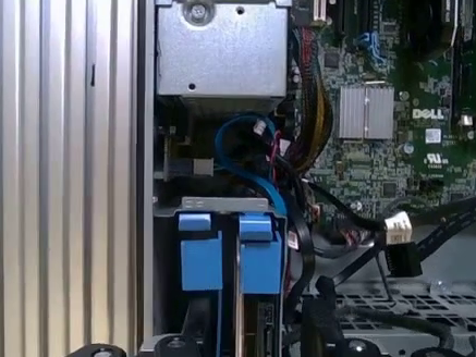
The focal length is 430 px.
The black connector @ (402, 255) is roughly 0.5 inches across.
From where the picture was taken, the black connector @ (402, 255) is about 6.9 inches away.
